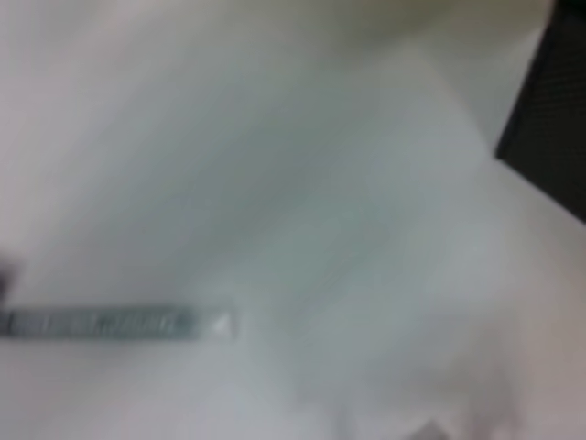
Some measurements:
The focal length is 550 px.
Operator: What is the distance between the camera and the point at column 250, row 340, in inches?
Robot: 9.0 inches
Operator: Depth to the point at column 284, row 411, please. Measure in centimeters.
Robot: 22.1 centimeters
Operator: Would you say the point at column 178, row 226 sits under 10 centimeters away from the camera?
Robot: Nope
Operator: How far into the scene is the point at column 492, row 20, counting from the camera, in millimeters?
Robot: 242 millimeters
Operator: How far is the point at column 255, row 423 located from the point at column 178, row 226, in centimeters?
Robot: 8.9 centimeters
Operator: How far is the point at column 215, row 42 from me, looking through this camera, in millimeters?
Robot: 265 millimeters
